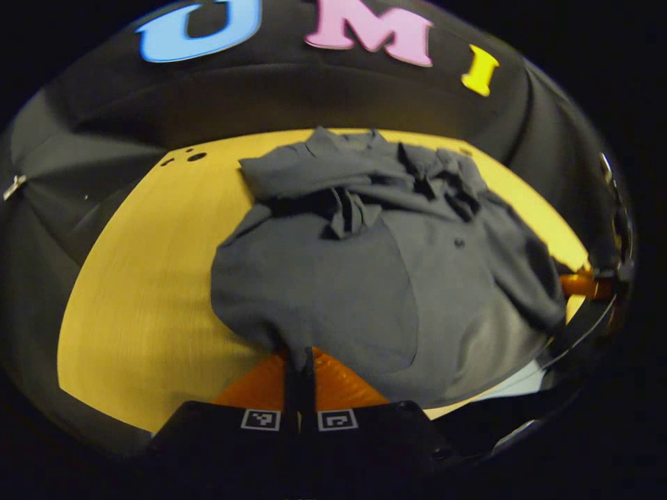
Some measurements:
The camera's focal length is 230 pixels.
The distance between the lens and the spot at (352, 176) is 0.28 m.
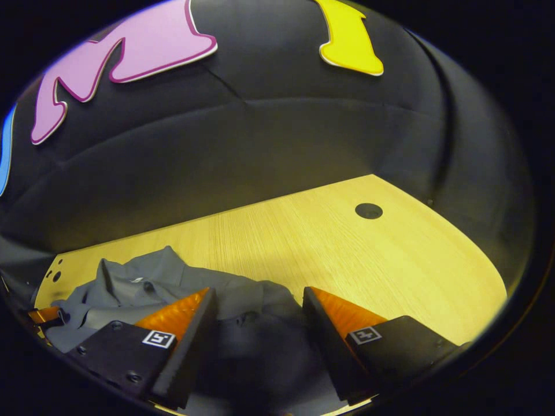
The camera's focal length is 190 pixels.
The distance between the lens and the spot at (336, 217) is 0.31 m.
